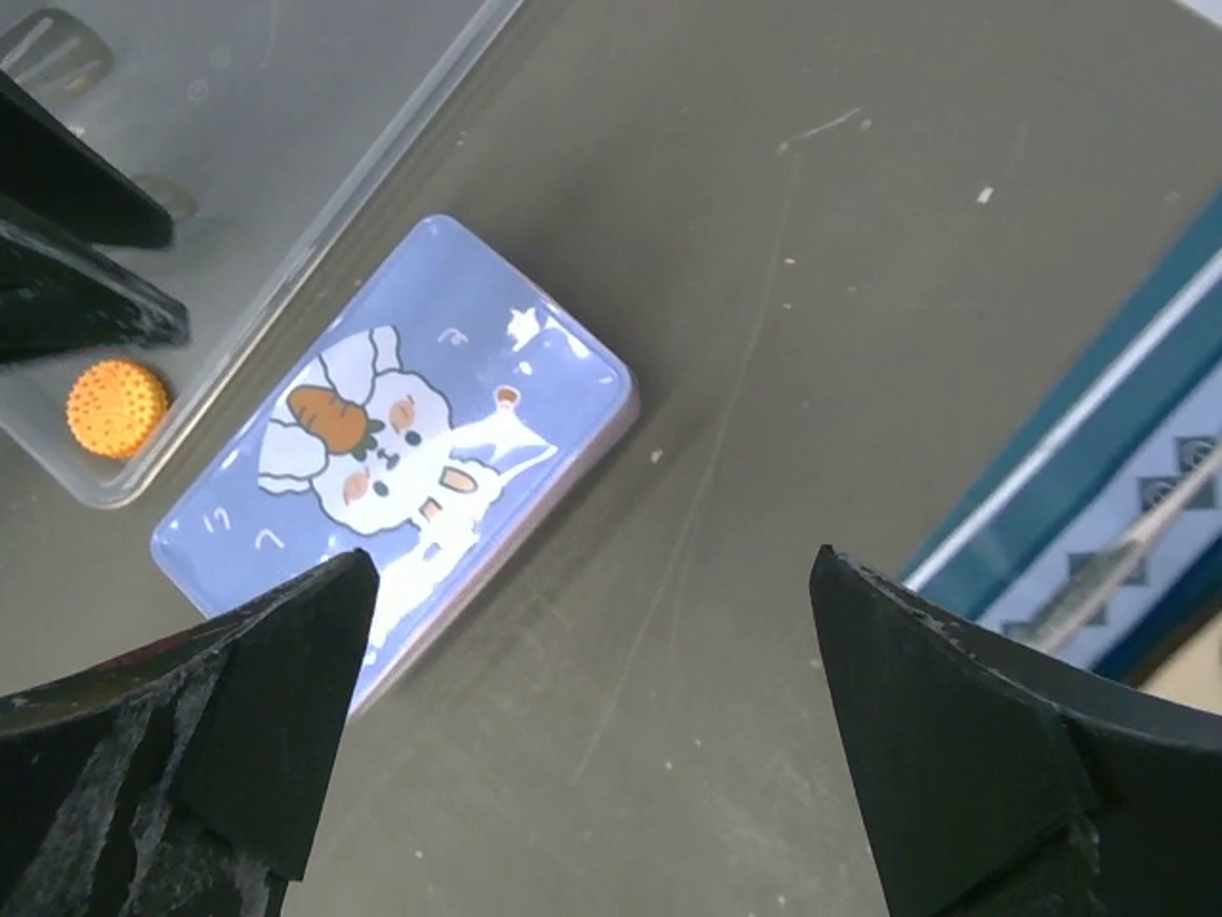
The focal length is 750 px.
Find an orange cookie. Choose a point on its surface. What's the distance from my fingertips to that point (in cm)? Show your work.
Where the fingertips would meet: at (592, 566), depth: about 14.9 cm
Orange cookie: at (117, 402), depth: about 36.0 cm
Forward = object depth - fingertip depth = 36.0 - 14.9 = 21.1 cm
Right of the fingertips: about -23.6 cm
Down from the fingertips: about -5.1 cm
Distance = sqrt(forward^2 + right^2 + down^2) = sqrt(21.1^2 + (-23.6)^2 + (-5.1)^2) = 32.1 cm
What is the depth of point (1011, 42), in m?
0.332
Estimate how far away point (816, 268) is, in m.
0.337
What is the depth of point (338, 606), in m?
0.130
